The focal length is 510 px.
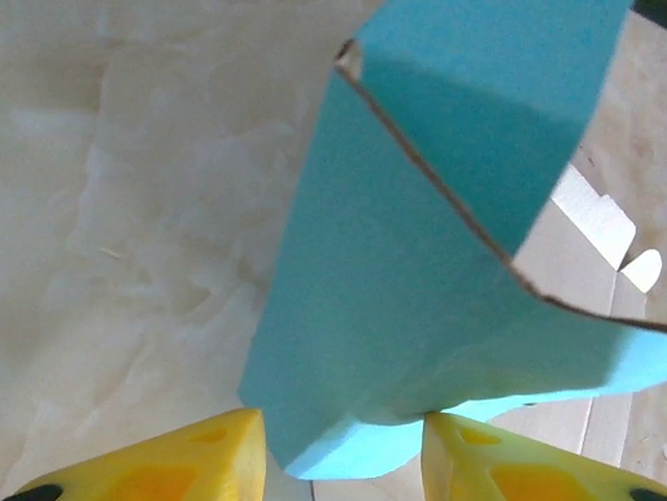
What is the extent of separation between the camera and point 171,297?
175 mm

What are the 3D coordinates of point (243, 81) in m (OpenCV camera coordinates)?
(-0.037, -0.070, 0.210)

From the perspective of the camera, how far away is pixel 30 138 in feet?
0.544

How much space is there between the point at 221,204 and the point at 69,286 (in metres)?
0.059

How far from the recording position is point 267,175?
0.671 ft

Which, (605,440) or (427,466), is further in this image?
(605,440)

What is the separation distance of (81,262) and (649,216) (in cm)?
34.0

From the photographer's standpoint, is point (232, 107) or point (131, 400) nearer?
point (131, 400)

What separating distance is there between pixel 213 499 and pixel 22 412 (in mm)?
114

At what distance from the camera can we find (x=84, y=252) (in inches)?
6.51

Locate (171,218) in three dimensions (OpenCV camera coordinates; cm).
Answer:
(-5.7, -1.1, 18.2)

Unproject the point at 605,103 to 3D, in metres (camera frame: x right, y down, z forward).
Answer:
(0.186, -0.101, 0.345)

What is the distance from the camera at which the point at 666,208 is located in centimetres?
35.0

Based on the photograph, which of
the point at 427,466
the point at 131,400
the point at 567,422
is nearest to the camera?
the point at 427,466

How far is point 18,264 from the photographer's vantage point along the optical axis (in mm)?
156

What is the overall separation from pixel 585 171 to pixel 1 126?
0.302 meters

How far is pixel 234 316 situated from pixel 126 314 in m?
0.036

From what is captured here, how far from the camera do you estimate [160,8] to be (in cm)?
20.0

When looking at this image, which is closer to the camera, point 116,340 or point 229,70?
point 116,340

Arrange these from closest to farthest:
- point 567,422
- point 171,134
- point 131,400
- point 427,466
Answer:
point 427,466 → point 131,400 → point 171,134 → point 567,422

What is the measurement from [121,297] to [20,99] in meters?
0.073

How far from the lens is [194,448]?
0.075 m

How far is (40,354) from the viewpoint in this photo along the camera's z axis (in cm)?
15.3
